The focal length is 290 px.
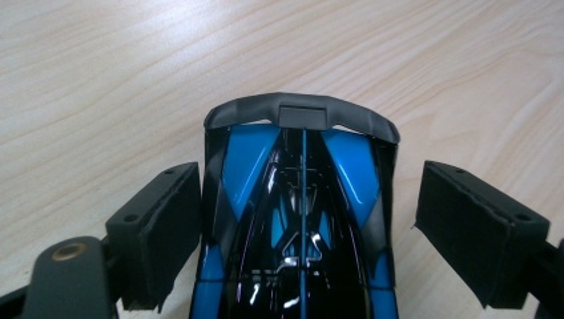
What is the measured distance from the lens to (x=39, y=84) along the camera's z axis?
0.136 meters

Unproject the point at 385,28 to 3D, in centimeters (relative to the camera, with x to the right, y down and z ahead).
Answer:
(6.3, -8.0, 17.5)

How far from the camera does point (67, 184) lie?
0.385 ft

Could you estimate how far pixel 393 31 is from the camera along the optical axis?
0.174 metres

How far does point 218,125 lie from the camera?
0.281 ft

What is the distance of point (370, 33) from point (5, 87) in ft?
0.622

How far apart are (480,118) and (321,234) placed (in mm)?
128

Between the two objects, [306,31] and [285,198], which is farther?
[306,31]

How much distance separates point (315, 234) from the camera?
0.253 feet

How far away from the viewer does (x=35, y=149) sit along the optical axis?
12.2 centimetres

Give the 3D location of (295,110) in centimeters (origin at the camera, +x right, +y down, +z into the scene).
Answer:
(0.4, -1.4, 8.4)

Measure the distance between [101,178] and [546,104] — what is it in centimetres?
23.1

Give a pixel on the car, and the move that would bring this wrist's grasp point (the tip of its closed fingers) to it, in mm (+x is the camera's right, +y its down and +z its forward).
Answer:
[299, 218], offset (-5, 8, -35)

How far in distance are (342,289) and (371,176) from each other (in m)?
0.031

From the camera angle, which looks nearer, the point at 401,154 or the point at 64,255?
the point at 64,255

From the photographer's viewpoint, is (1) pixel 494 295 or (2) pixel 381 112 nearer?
(1) pixel 494 295

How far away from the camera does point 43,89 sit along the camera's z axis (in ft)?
0.442

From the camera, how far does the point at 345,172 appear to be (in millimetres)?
82
